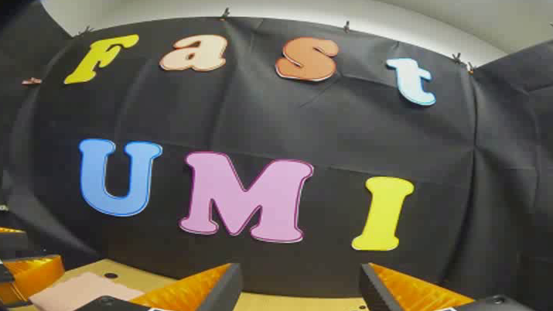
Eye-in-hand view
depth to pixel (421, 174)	693 millimetres
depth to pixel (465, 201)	672 millimetres
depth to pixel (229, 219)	678 millimetres
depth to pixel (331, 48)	756 millimetres
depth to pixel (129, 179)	685 millimetres
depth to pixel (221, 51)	744 millimetres
